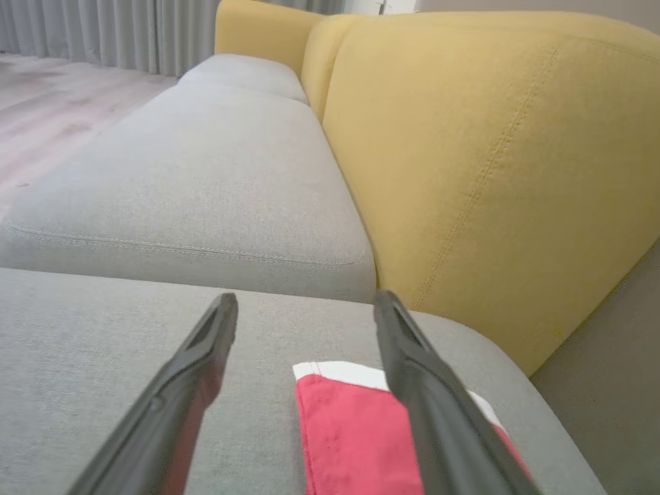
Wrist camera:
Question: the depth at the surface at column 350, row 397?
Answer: It's 0.208 m away.

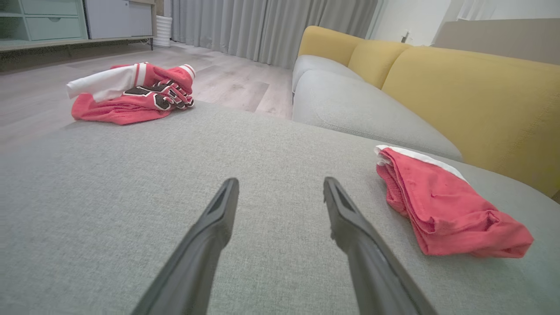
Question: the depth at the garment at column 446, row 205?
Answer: It's 0.251 m away.

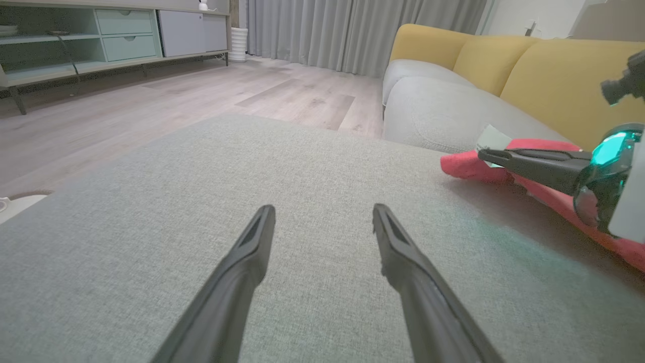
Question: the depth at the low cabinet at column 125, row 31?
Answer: It's 1.493 m away.

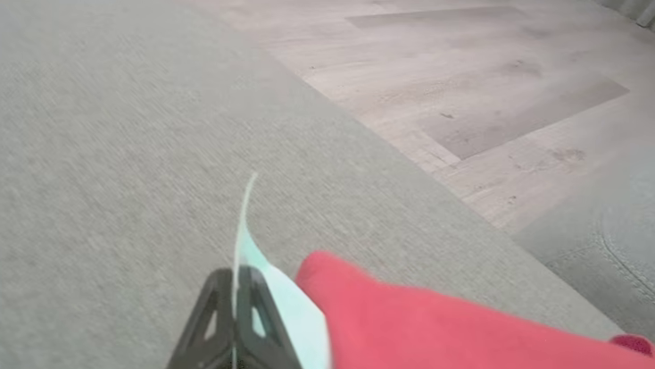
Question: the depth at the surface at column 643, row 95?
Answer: It's 1.967 m away.

